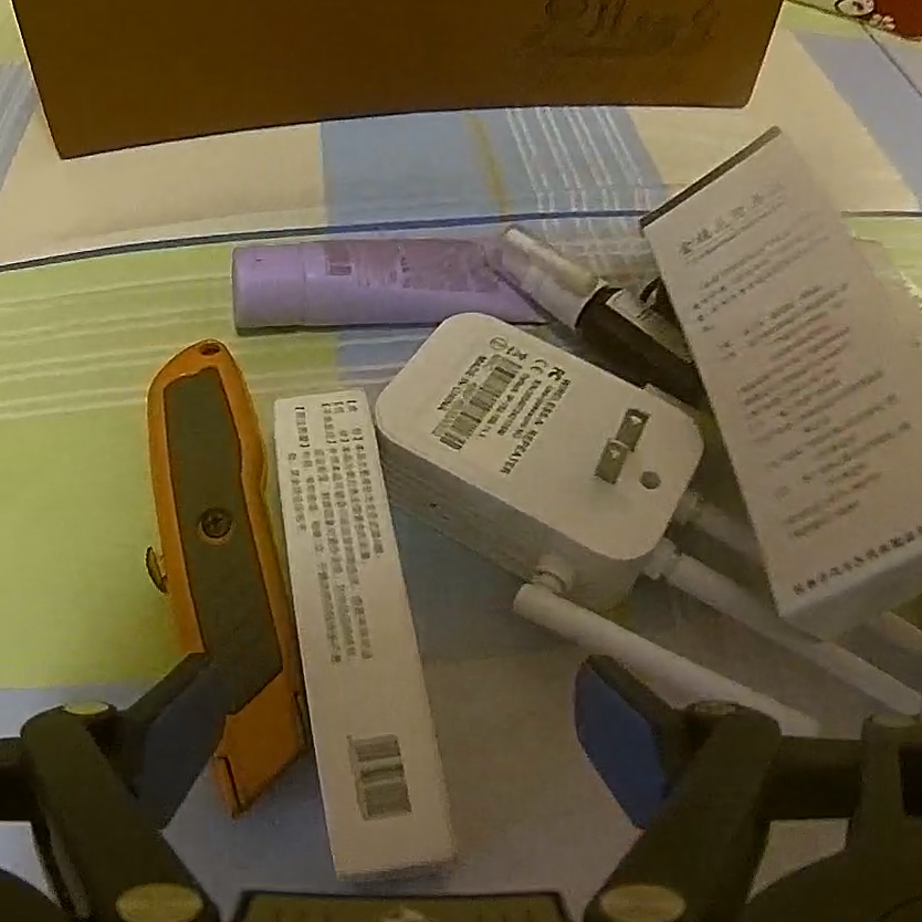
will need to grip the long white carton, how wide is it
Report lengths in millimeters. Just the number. 27
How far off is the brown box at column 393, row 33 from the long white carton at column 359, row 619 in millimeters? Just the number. 251
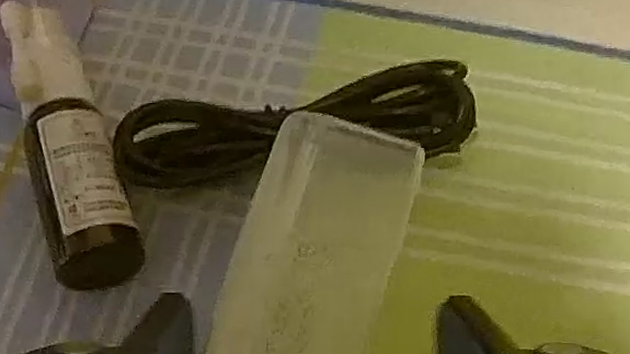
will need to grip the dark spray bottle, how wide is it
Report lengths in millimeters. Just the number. 23
